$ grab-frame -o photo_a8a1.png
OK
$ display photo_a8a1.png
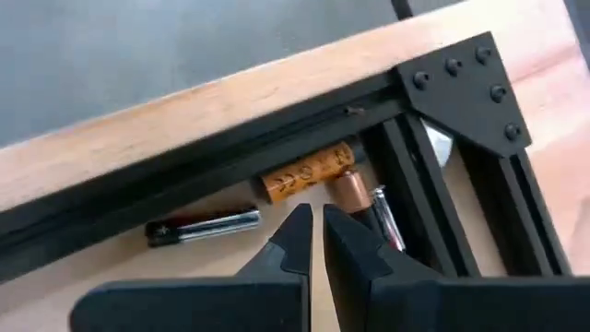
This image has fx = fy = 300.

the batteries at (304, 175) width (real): 1.2 centimeters
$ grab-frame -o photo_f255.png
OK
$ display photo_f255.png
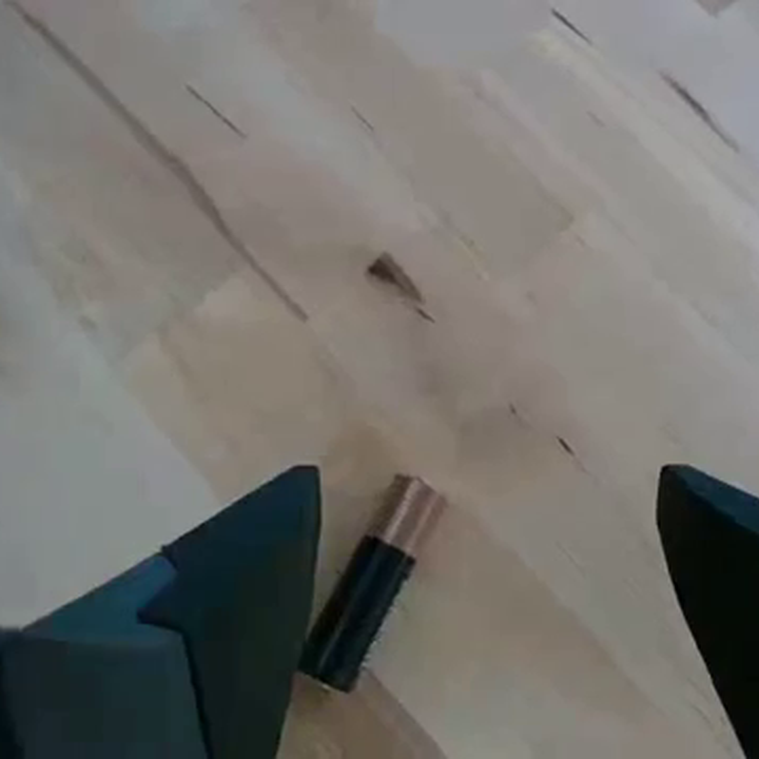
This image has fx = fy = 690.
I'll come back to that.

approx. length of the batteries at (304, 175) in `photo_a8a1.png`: 4.3 centimeters
